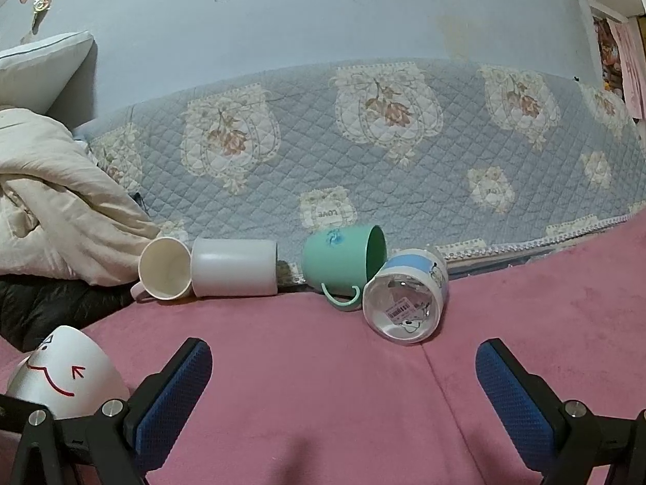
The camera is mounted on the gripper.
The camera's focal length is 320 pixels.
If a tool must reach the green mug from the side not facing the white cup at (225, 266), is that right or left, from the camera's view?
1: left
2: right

2: right

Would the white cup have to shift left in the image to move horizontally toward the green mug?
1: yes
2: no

2: no

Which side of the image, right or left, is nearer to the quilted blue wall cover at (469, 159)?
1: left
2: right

2: right

